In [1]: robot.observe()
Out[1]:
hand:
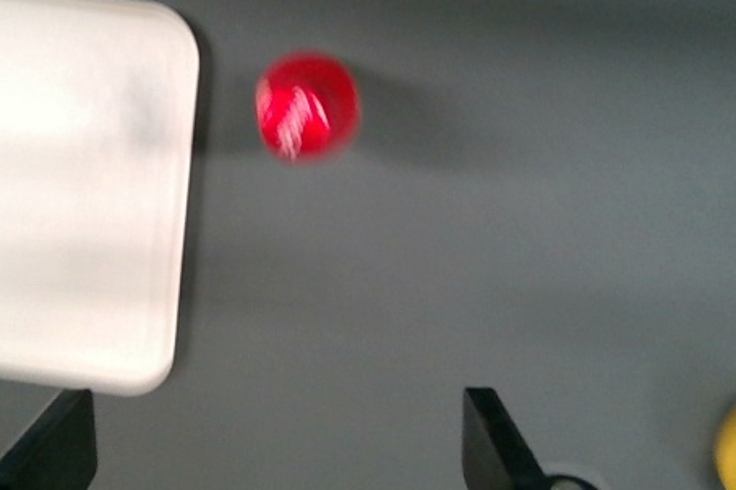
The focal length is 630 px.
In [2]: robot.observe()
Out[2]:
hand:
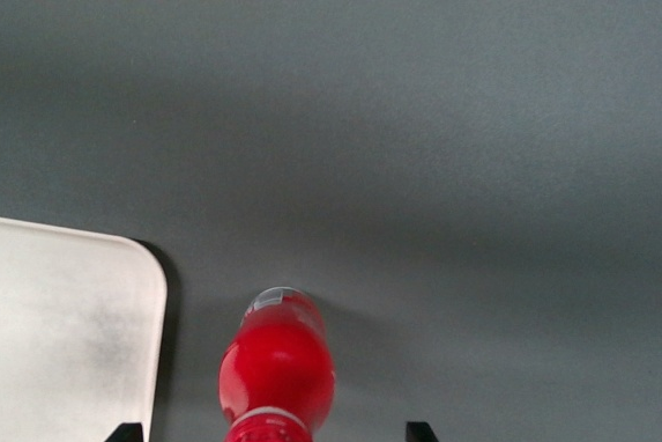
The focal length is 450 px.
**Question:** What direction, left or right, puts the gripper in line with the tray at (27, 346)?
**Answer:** left

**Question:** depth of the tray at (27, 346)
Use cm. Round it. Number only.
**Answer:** 29

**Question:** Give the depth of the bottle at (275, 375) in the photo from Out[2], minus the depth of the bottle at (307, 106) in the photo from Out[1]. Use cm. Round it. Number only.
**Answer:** -13

